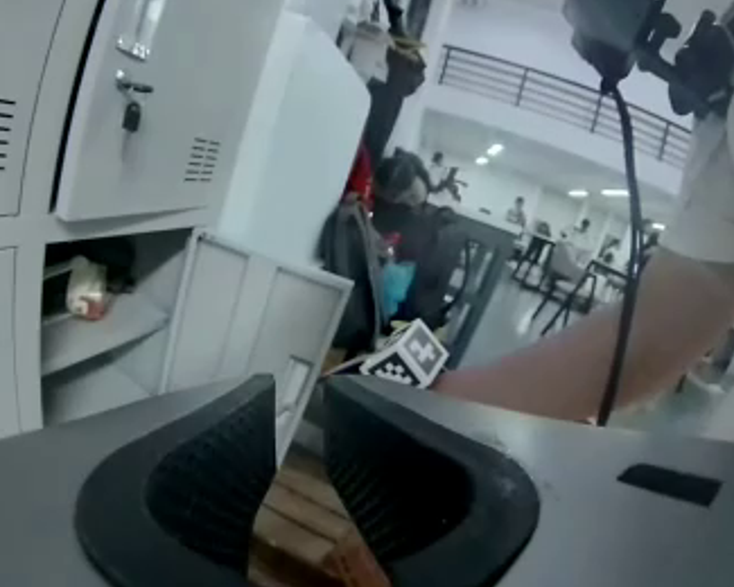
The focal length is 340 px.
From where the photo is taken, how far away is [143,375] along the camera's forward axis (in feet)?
2.145

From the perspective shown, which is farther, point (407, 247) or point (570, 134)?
point (570, 134)

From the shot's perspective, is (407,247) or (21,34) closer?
(21,34)

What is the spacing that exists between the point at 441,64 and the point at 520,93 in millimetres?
1404

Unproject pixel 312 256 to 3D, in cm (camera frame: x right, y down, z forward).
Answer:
(-15.1, -10.3, 95.8)

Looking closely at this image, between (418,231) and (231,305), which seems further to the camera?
(418,231)

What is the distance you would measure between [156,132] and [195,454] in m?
0.357

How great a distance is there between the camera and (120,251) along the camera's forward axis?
52.8cm

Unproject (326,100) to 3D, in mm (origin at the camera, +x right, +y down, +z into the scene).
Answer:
(-69, -378, 599)

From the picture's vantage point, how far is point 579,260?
9.260 feet

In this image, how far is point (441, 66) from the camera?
16.348 feet

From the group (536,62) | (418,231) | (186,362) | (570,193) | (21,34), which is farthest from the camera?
(570,193)

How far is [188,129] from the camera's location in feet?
1.124

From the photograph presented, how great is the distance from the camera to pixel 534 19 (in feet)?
14.444

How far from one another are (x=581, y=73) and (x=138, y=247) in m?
6.613

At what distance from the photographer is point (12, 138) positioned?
160 millimetres

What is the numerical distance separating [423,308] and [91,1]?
1.208m

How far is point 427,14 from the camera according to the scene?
425.1cm

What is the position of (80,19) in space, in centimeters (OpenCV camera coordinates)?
(-23.1, -21.8, 15.7)

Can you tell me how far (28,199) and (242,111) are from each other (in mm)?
331

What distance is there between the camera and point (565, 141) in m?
5.079

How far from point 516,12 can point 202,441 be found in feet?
22.391

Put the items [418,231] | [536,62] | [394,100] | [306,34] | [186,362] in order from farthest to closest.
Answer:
[536,62] > [394,100] > [418,231] > [186,362] > [306,34]
